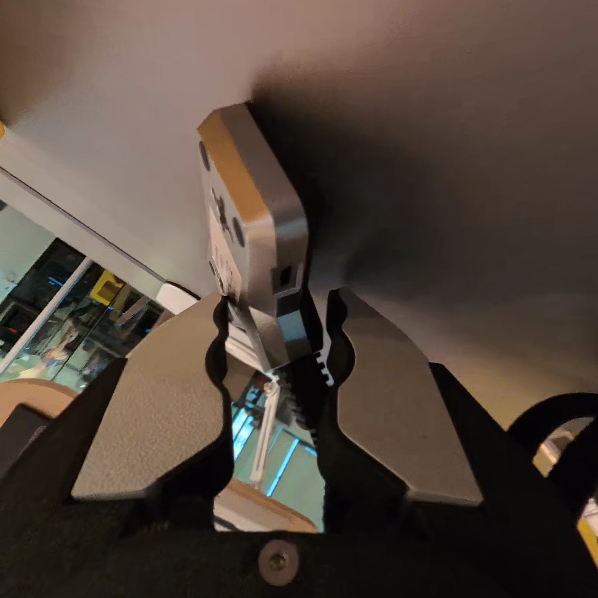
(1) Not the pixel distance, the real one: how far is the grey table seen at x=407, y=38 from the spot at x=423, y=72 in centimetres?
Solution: 0.6 cm
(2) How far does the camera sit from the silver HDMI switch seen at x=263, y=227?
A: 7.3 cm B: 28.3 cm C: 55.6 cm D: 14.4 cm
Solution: A
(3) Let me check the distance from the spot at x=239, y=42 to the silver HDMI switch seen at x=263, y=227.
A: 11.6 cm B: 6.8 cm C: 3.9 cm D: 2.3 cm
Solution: C
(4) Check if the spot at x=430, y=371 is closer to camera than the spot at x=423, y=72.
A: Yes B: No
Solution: B
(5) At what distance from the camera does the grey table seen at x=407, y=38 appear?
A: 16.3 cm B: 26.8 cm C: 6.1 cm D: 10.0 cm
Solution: C
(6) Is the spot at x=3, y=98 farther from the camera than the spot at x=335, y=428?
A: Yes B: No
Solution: A
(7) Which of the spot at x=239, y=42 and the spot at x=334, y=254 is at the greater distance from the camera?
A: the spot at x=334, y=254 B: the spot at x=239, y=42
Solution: A
